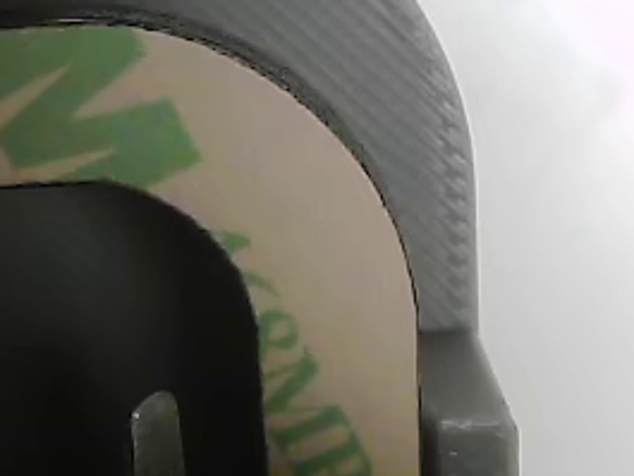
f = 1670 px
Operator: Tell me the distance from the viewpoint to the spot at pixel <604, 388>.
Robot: The camera is 0.203 m from the spot at pixel <604, 388>.
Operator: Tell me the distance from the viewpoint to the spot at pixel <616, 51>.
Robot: The camera is 0.192 m from the spot at pixel <616, 51>.
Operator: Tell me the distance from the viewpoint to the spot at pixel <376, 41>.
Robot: The camera is 0.138 m from the spot at pixel <376, 41>.
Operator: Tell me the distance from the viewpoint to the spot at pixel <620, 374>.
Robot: The camera is 0.203 m from the spot at pixel <620, 374>.
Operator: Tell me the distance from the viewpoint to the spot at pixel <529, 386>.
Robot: The camera is 0.202 m from the spot at pixel <529, 386>.
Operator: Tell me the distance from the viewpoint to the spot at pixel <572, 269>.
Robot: The camera is 0.199 m from the spot at pixel <572, 269>.
